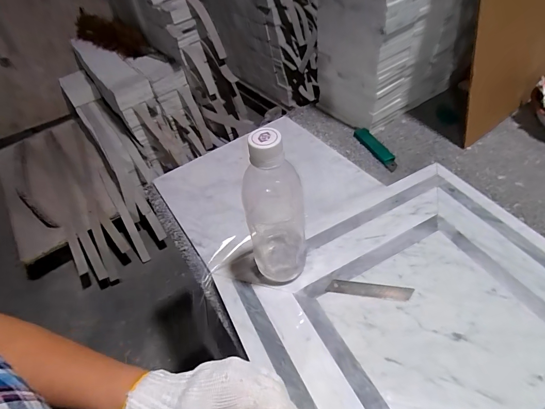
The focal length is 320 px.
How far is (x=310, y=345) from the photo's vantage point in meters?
0.359

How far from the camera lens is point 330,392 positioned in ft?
1.076

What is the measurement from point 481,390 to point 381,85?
0.467 meters

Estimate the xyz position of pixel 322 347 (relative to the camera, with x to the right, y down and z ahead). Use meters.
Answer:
(0.055, 0.158, 0.356)

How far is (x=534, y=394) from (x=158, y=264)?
4.681 feet

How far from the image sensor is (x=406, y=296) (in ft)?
1.267

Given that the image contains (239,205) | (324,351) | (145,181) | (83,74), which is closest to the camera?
(324,351)

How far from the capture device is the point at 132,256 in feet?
4.922

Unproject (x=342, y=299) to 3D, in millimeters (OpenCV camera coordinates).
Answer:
(86, 116, 392)

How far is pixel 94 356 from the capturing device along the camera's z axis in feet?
0.997

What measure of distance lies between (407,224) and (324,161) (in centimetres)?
19.0

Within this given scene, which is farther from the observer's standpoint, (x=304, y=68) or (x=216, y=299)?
(x=304, y=68)

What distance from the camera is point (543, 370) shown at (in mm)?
324

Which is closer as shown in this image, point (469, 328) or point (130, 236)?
point (469, 328)

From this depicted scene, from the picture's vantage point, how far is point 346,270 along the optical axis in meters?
0.420

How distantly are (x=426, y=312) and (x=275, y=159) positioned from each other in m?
0.256

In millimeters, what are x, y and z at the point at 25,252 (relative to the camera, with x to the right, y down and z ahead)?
(-1077, 210, 1403)

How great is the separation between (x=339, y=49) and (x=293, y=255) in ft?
1.413

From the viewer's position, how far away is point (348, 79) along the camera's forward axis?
61.5 centimetres

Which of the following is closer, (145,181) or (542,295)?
(542,295)

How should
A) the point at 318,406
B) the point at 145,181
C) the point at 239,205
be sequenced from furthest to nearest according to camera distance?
1. the point at 145,181
2. the point at 239,205
3. the point at 318,406

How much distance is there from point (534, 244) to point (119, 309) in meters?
1.478

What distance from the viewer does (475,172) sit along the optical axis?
547 mm
